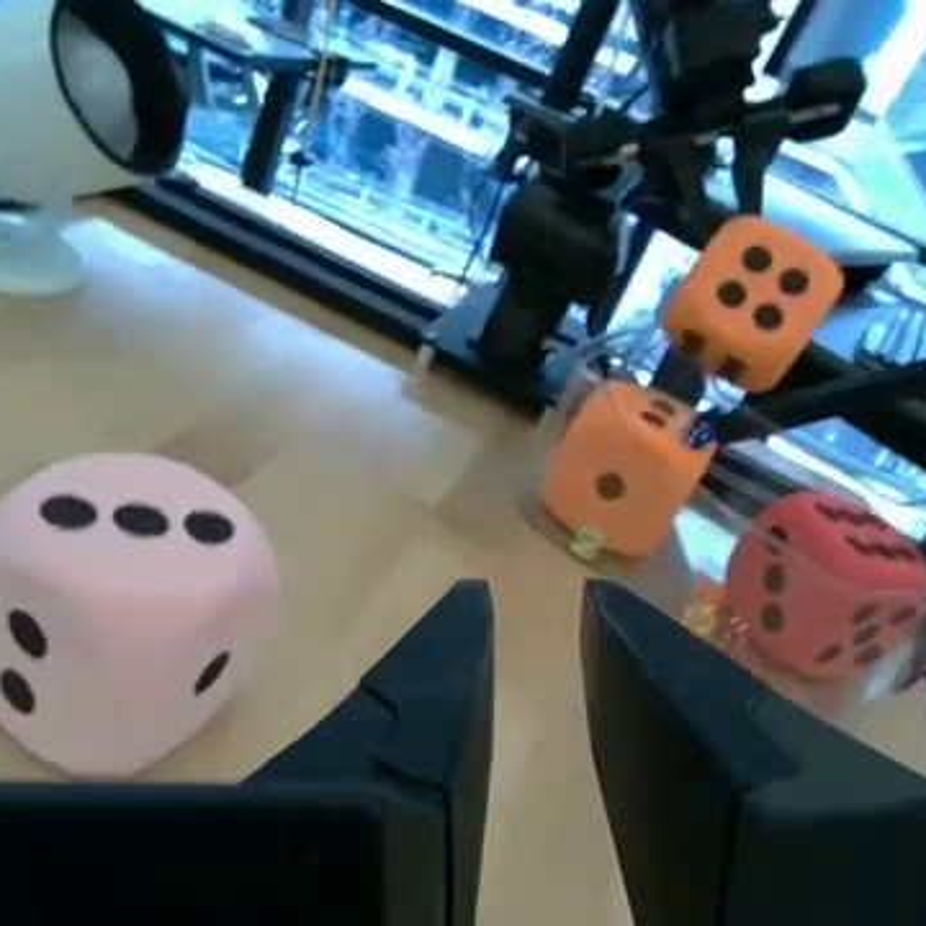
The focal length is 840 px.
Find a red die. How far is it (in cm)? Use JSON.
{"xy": [829, 569], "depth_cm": 45.7}
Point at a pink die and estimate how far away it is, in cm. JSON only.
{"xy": [114, 595], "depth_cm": 24.3}
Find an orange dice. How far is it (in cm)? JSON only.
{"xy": [760, 291], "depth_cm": 49.9}
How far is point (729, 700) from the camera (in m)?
0.072
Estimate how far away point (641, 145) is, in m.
0.542
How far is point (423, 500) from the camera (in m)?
0.505
